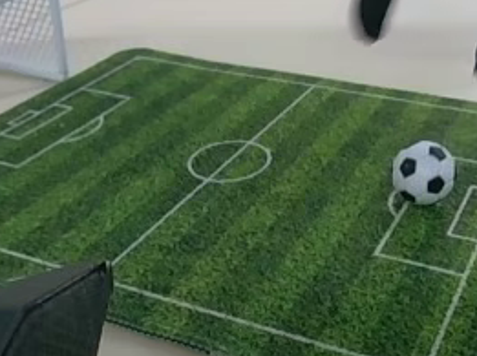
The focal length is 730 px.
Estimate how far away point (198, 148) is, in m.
0.294
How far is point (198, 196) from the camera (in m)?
0.263
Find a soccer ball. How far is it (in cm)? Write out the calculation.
Location: (423, 172)
Endpoints: (424, 141), (424, 205)
Apparent size = 205 − 141 = 64 px
Actual size ≈ 2.3 cm
Distance from the camera = focal length × actual size ÷ apparent size = 730 × 2.3 ÷ 64 = 26.2 cm
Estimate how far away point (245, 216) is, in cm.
25.0
